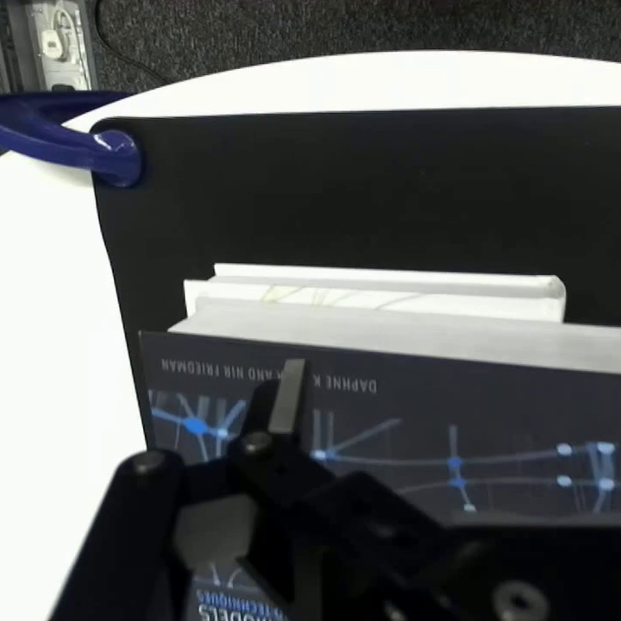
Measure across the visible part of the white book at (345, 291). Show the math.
Actual span ≈ 19.8 cm
Edges: (184, 289), (566, 296)
Apparent span = √((566 - 184)² + (296 - 289)²) = 382 px
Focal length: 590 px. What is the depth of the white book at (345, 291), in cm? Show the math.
Distance from the camera = focal length · actual span / apparent span = 590 · 19.8 / 382 = 30.6 cm
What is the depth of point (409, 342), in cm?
23.9
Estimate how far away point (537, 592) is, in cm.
7.1
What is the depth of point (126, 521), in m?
0.092
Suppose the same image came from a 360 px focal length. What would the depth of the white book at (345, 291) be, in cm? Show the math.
Distance from the camera = focal length · actual span / apparent span = 360 · 19.8 / 382 = 18.7 cm
